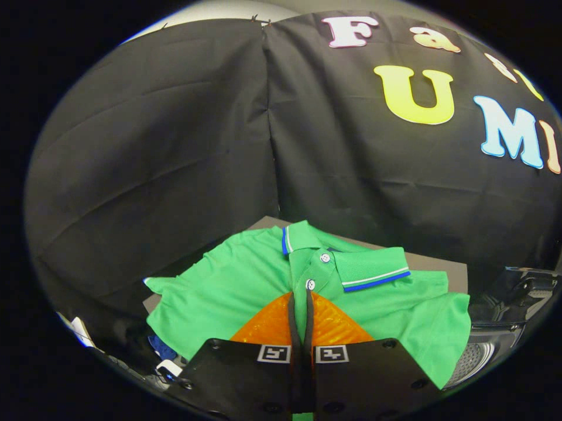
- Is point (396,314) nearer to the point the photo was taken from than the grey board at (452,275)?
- Yes
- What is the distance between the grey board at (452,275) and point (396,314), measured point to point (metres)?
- 0.129 m
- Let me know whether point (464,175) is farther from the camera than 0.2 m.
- Yes
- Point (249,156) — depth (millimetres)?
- 756 mm
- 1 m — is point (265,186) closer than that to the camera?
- Yes
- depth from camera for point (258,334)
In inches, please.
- 3.1 in
